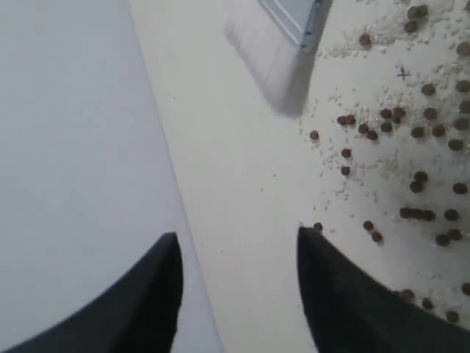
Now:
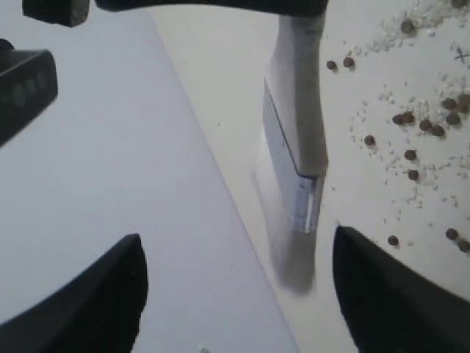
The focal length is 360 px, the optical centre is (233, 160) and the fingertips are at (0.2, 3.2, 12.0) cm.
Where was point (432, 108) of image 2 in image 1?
[371, 115]
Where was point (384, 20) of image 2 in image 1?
[347, 29]
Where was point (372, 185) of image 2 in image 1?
[308, 176]
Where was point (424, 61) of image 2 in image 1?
[373, 73]
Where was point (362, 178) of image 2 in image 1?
[301, 168]
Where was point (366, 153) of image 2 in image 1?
[309, 146]
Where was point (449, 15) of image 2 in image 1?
[400, 37]
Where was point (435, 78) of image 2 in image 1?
[379, 89]
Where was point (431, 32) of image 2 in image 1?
[383, 49]
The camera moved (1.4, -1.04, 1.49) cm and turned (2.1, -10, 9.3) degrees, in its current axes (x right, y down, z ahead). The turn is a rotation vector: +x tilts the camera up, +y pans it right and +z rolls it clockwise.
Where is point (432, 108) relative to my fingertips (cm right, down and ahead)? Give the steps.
In image 1: (371, 115)
Lens distortion: small
Without the rotation = (371, 115) rotated by (-2.1, 10, -9.3) degrees = (439, 96)
Shift in y = 96 - 108 = -12 px
Pixels from centre = 96 - 160 = -64 px
Depth = (focal length * move down - pixels from centre * move ahead) / shift = (360 * (-1.04) - (-64) * 1.49) / (-12) = (-374.4 - (-95.36)) / (-12) = -279.04 / (-12) = 23.3 cm
Right of the camera ~ 12.7 cm
Down from the camera ~ -3.3 cm
Offset = (right, down, depth) - fingertips = (12.7, -3.3, 23.3) - (0.2, 3.2, 12.0) = (12.5, -6.5, 11.3) cm
Between the fingers? no
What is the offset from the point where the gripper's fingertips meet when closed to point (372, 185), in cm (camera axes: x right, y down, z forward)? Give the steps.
In image 1: (308, 176)
Lens distortion: small
Without the rotation = (308, 176) rotated by (-2.1, 10, -9.3) degrees = (380, 172)
Shift in y = 172 - 185 = -13 px
Pixels from centre = 172 - 160 = 12 px
Depth = (focal length * move down - pixels from centre * move ahead) / shift = (360 * (-1.04) - 12 * 1.49) / (-13) = (-374.4 - 17.88) / (-13) = -392.28 / (-13) = 30.2 cm
Right of the camera ~ 11.5 cm
Down from the camera ~ 2.1 cm
Offset = (right, down, depth) - fingertips = (11.5, 2.1, 30.2) - (0.2, 3.2, 12.0) = (11.3, -1.1, 18.2) cm
Between the fingers? no
